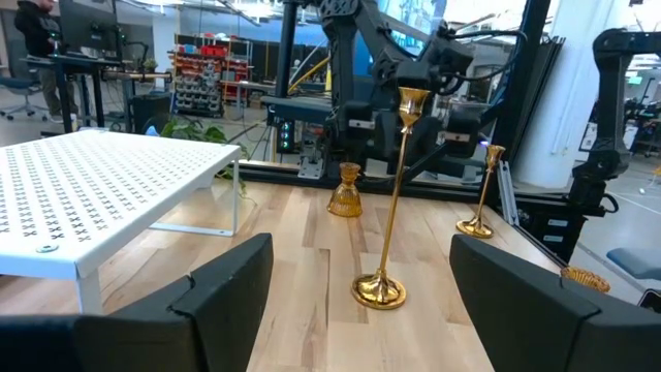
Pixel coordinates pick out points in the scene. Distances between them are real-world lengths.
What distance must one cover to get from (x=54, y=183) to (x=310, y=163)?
556 mm

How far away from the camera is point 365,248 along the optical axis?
535 millimetres

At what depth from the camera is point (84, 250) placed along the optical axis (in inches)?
8.09

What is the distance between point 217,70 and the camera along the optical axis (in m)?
3.189

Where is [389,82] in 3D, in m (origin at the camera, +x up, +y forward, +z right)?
(0.145, 0.453, 0.076)

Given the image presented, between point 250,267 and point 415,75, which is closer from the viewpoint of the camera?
point 250,267

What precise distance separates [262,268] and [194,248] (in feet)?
1.430

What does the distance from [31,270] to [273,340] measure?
21.5 centimetres

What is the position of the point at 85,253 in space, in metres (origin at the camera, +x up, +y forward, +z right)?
(-0.039, 0.201, -0.151)

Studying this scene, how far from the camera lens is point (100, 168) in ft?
1.108

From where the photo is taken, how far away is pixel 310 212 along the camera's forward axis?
0.631m

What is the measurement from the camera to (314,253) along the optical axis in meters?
0.503

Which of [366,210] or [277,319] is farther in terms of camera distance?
[366,210]

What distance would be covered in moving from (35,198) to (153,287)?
0.566 feet

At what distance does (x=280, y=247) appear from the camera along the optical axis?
1.660 ft

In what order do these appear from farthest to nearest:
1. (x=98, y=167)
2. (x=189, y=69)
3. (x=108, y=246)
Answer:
(x=189, y=69)
(x=98, y=167)
(x=108, y=246)

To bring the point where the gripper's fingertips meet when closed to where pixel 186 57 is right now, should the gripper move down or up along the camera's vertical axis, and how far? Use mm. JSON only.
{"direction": "up", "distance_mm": 1267}

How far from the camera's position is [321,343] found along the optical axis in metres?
0.344

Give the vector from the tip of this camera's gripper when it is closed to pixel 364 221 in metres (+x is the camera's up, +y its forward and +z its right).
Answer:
(-0.040, 0.511, 0.046)

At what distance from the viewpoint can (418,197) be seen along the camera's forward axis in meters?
0.785

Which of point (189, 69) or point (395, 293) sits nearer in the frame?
point (395, 293)

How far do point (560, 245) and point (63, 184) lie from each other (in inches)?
35.73

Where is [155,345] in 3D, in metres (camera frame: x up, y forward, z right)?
(-0.022, 0.047, -0.025)

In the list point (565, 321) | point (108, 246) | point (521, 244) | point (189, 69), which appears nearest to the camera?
point (565, 321)

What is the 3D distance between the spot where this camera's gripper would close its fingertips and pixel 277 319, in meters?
0.296

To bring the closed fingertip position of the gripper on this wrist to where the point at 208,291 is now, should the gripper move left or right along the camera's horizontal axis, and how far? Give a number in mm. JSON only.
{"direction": "left", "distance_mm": 35}

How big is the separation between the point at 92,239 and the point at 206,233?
31.0cm
